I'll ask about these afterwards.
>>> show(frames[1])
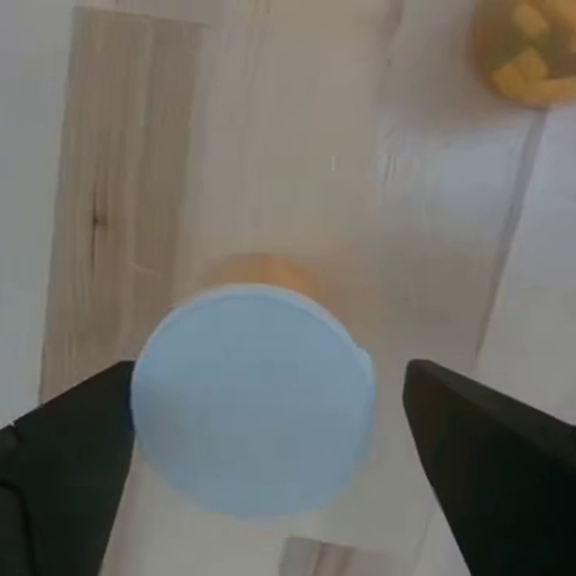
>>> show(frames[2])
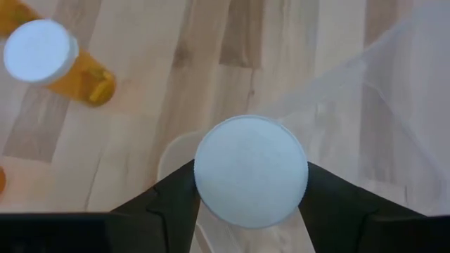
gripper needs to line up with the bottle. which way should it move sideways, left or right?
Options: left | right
left
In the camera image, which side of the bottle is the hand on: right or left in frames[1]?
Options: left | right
left
